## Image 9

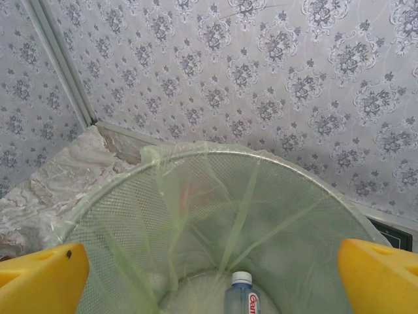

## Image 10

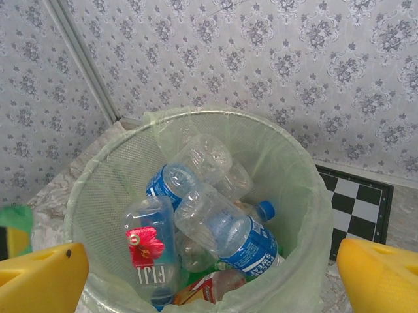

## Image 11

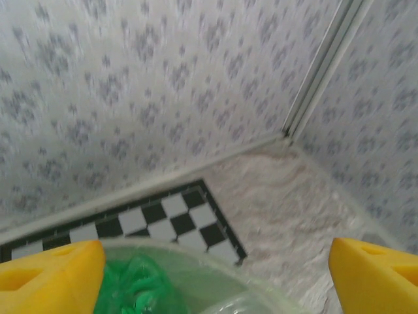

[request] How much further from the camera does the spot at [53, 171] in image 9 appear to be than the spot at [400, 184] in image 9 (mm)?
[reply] approx. 145 mm
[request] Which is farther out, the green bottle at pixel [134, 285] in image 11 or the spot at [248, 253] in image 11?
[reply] the spot at [248, 253] in image 11
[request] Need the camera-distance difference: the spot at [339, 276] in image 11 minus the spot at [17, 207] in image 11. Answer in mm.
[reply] approx. -354 mm
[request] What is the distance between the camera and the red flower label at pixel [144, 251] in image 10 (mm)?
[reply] approx. 289 mm
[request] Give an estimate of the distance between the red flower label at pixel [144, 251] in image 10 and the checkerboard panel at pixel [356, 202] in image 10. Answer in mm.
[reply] approx. 409 mm
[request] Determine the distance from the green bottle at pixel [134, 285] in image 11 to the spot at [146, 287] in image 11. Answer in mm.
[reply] approx. 8 mm
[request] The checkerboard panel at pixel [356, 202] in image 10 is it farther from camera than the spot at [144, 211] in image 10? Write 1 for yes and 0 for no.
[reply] 1
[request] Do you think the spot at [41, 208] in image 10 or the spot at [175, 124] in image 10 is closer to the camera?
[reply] the spot at [175, 124] in image 10
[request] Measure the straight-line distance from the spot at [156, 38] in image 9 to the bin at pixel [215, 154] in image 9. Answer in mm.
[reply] approx. 367 mm
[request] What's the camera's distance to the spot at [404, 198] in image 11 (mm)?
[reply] approx. 561 mm
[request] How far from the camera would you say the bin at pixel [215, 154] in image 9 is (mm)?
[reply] approx. 264 mm
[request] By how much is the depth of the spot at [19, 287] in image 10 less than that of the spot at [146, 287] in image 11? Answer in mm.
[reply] 97 mm
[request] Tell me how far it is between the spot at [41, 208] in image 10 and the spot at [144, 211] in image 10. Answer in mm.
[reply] approx. 521 mm
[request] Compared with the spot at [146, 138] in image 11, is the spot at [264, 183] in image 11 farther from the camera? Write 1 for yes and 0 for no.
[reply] 1
